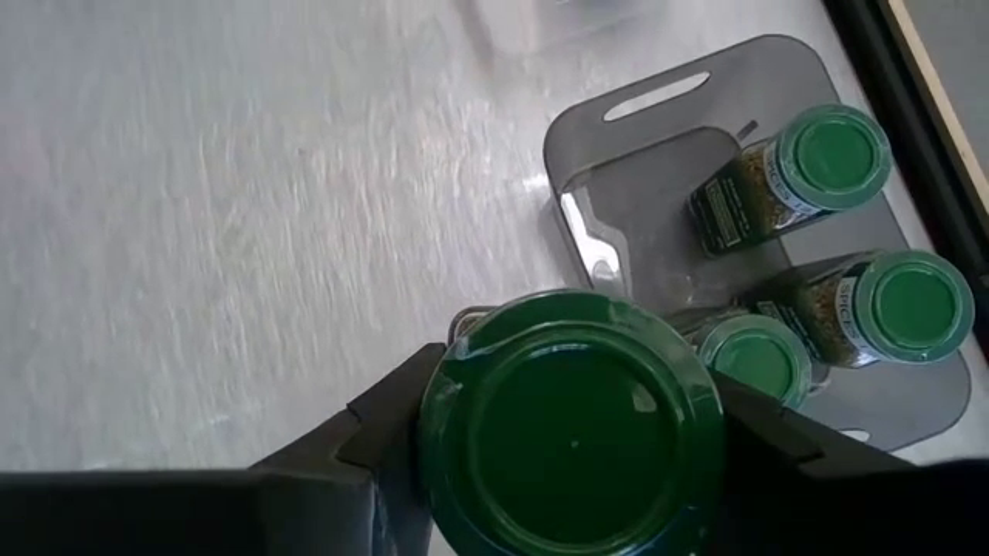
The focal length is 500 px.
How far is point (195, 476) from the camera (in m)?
0.034
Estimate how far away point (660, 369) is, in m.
0.073
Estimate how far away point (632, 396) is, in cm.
7.3
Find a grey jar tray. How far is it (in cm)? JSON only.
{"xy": [629, 162], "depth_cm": 31.6}
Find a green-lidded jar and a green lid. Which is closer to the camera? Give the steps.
Green-lidded jar: at (572, 434), depth ≈ 7.3 cm
Green lid: at (753, 349), depth ≈ 19.1 cm
Compare the depths: 7.3 < 19.1
Closer to the camera: green-lidded jar
